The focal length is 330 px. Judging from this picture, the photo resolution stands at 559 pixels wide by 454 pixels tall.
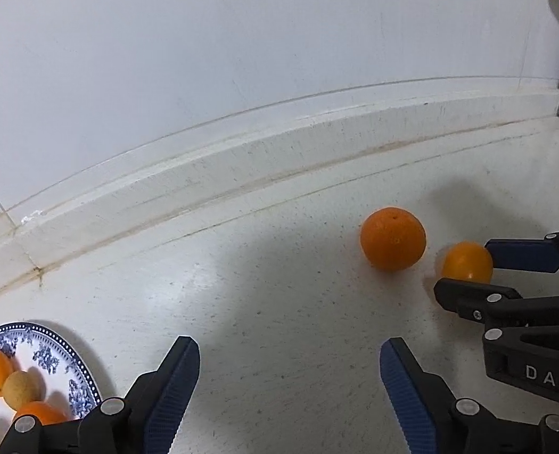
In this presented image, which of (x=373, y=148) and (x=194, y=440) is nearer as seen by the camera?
(x=194, y=440)

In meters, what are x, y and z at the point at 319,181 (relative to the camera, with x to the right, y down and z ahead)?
(0.033, -0.038, 0.269)

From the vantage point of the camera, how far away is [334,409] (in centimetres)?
14.1

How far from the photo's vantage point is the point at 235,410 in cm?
14.5

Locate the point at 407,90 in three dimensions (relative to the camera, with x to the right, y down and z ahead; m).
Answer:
(0.119, -0.132, 0.275)

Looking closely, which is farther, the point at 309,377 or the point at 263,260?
the point at 263,260

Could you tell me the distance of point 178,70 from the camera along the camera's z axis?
0.662 feet

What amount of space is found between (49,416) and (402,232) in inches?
8.78

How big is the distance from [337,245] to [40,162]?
229mm

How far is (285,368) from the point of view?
0.526 feet

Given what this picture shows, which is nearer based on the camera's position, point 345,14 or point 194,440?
point 194,440

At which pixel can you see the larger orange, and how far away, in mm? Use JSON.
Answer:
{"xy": [392, 239], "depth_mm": 178}

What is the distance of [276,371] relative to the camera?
0.16 meters

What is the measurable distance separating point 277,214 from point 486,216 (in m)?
0.17

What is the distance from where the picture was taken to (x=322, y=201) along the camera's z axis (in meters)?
0.25

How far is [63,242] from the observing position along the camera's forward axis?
0.23m

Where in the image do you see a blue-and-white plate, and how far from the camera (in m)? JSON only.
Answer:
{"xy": [81, 379], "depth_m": 0.148}

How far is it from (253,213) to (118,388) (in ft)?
0.52

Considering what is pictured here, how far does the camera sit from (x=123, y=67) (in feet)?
0.60
